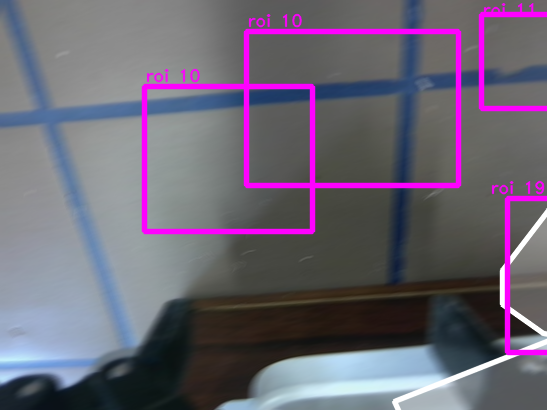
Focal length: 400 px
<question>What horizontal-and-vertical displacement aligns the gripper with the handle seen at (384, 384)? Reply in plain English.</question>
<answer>That's 4.3 centimetres right and 6.7 centimetres down.</answer>
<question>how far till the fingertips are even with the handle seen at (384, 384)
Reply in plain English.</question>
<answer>4.2 centimetres ahead.</answer>
